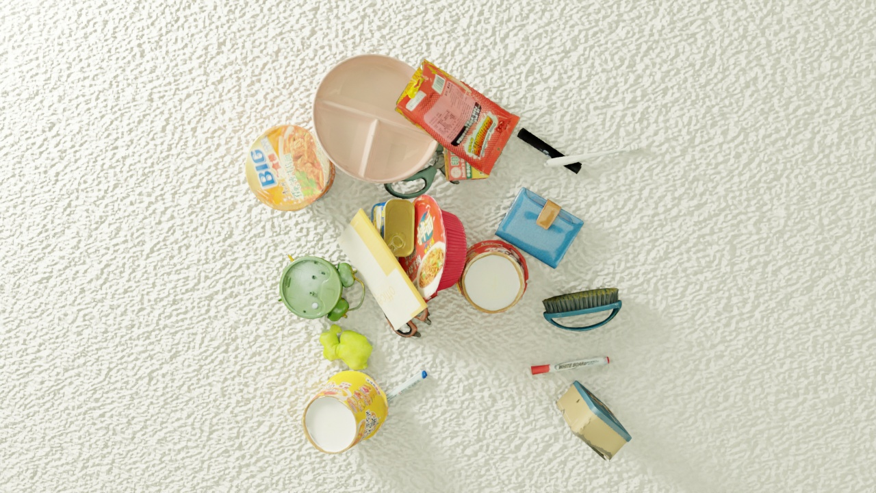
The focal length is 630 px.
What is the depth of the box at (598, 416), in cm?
109.9
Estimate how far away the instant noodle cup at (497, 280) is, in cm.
113.0
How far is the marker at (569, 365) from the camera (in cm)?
117.8
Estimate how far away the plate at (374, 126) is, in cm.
109.8
